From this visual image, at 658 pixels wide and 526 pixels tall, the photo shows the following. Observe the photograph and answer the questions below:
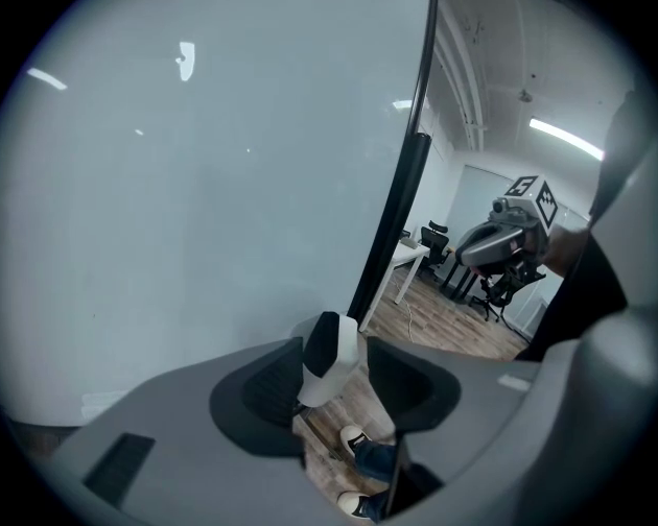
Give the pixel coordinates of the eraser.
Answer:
(329, 354)

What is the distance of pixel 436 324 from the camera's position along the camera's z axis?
1.628 meters

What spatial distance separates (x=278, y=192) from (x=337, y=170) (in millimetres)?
44

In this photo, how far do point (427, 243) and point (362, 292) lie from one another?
2843 mm

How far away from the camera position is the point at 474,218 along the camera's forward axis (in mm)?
2220

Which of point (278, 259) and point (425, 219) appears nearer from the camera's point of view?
point (278, 259)

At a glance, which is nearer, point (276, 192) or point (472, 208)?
point (276, 192)

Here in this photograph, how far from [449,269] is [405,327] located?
189.4 centimetres

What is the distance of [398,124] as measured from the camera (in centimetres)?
10.7

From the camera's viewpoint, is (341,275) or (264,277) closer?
(264,277)

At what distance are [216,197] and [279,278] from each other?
0.219ft

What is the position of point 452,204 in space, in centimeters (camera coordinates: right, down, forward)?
(246.0, -117.1, 254.2)

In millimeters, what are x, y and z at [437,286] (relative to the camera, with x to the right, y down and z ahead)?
(1934, 428, 2485)

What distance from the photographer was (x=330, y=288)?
162mm

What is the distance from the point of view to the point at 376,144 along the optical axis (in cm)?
10.5

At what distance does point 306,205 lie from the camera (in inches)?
3.78

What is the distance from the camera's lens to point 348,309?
21.7 cm

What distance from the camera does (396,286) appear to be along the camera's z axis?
7.138ft
